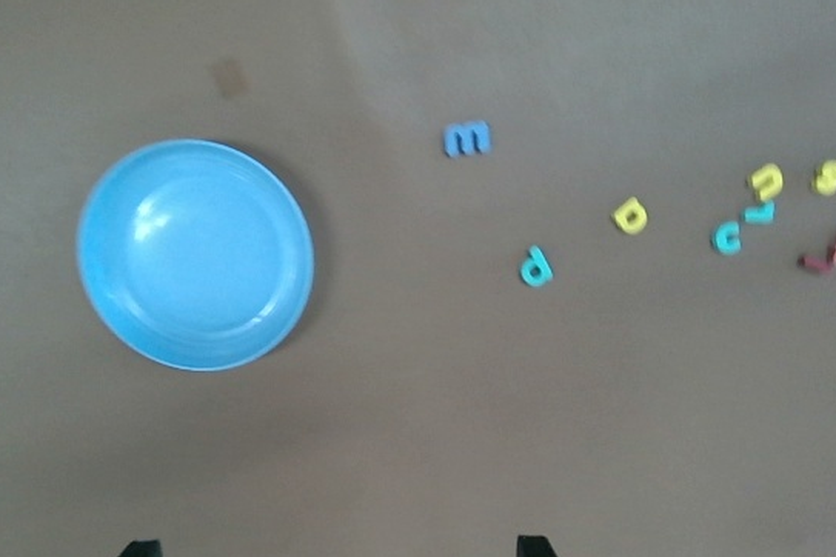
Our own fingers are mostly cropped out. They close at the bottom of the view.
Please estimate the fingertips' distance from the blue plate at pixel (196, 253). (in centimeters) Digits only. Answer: 41.0
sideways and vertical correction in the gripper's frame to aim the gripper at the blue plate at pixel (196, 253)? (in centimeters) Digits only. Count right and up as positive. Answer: [-15.2, 9.2]
